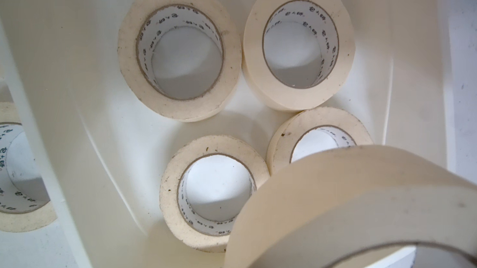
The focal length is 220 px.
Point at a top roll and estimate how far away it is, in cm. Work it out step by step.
Position in the image: (299, 1)
Endpoints: (243, 44), (354, 45)
Size in pixels = √((354 − 243)² + (45 − 44)²) = 111 px
Physical size ≈ 11.4 cm
Depth = focal length × physical size ÷ size in pixels = 220 × 11.4 ÷ 111 = 22.6 cm
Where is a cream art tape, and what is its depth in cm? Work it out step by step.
Position in the image: (172, 6)
Endpoints: (118, 53), (241, 53)
Size in pixels = 241 − 118 = 123 px
Physical size ≈ 11.2 cm
Depth = focal length × physical size ÷ size in pixels = 220 × 11.2 ÷ 123 = 20.0 cm
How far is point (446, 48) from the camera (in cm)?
19.3
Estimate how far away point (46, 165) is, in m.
0.150
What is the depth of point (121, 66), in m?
0.198
